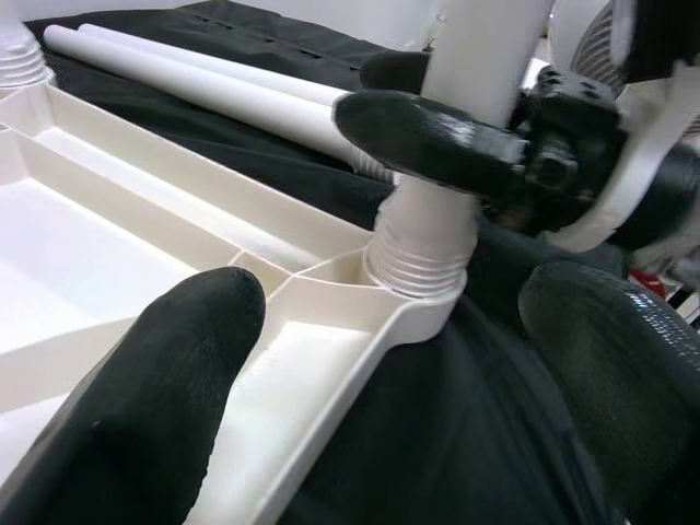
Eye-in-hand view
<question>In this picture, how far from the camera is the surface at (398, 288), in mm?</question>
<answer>Around 192 mm.</answer>
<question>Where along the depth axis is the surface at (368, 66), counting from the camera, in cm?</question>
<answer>Around 21.3 cm.</answer>
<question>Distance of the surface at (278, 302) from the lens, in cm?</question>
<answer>Around 18.5 cm.</answer>
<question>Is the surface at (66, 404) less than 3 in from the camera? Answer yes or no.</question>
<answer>Yes.</answer>
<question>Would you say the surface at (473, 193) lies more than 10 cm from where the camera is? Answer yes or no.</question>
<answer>Yes.</answer>
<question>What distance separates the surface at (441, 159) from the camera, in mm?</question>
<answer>Around 143 mm.</answer>
